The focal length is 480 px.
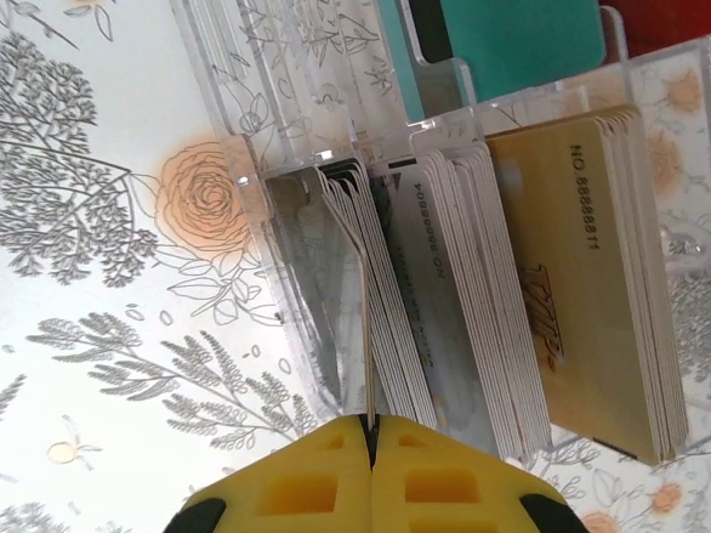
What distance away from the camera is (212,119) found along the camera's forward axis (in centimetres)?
16.6

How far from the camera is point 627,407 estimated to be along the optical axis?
116 mm

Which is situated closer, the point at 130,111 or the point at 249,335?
the point at 130,111

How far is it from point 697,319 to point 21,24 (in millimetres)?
326

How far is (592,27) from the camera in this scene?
0.100 meters

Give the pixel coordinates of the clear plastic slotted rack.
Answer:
[252, 44]

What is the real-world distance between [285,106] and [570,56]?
10.1cm

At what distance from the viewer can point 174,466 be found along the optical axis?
0.587ft

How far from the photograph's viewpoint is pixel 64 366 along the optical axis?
16.3 cm

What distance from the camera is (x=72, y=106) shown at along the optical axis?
153 millimetres

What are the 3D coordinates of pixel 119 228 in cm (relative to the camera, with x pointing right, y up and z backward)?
(-8.0, 1.3, -16.2)

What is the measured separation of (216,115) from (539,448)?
148mm

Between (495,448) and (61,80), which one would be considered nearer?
(495,448)

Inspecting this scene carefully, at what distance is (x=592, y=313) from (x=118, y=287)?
14.9 cm

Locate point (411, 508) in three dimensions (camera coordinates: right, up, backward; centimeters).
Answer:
(0.7, -3.1, -6.1)

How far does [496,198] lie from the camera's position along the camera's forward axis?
115mm

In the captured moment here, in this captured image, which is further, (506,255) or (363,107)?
(363,107)

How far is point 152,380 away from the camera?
17.2cm
